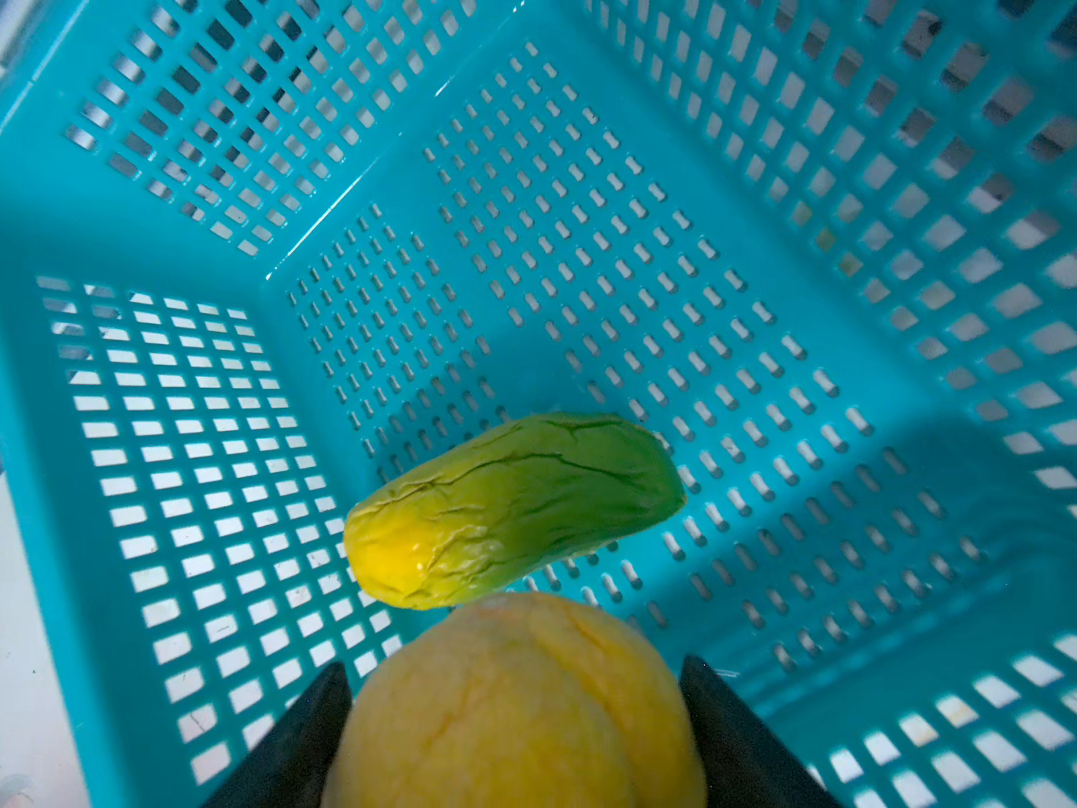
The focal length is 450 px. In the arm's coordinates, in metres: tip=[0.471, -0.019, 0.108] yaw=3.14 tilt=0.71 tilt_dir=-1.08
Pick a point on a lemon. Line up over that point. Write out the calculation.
Lemon: pixel (515, 720)
Going straight down, the gripper lands at: (500, 681)
Gap right in the image ≈ 0.013 m
Gap up in the image ≈ 0.005 m, after correcting for the viewing angle (in raw pixels, the point is below the landing spot)
Image right, in the arm's axes = (cos(yaw), sin(yaw)) = (cos(3.14), sin(3.14)) = (-1.000, 0.002)
Image up, in the arm's axes = (-sin(yaw), cos(yaw)) = (-0.002, -1.000)
Move = gap right * image right + gap up * image up = 0.013 * (-1.000, 0.002) + 0.005 * (-0.002, -1.000) = (-0.013, -0.005) m
Target = tip + move = (0.471, -0.019) + (-0.013, -0.005) = (0.458, -0.024) m
Distance to move = sqrt((-0.013)^2 + (-0.005)^2) = 0.014 m
Lined up to begin with (within 0.02 m)? 0.014 < 0.02, so yes
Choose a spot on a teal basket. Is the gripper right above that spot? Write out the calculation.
Teal basket: pixel (827, 350)
Going straight down, the gripper lands at: (500, 681)
Gap right in the image ≈ 0.085 m
Gap up in the image ≈ 0.079 m
Image right, in the arm's axes = (cos(yaw), sin(yaw)) = (cos(3.14), sin(3.14)) = (-1.000, 0.002)
Image up, in the arm's axes = (-sin(yaw), cos(yaw)) = (-0.002, -1.000)
Move = gap right * image right + gap up * image up = 0.085 * (-1.000, 0.002) + 0.079 * (-0.002, -1.000) = (-0.085, -0.079) m
Target = tip + move = (0.471, -0.019) + (-0.085, -0.079) = (0.386, -0.098) m
Distance to move = sqrt((-0.085)^2 + (-0.079)^2) = 0.116 m
Lined up (within 0.02 m)? 0.116 >= 0.02, so no
